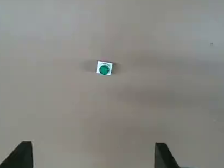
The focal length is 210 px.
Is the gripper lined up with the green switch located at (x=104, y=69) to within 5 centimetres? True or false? True.
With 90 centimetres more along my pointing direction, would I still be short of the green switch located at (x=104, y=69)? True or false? False.
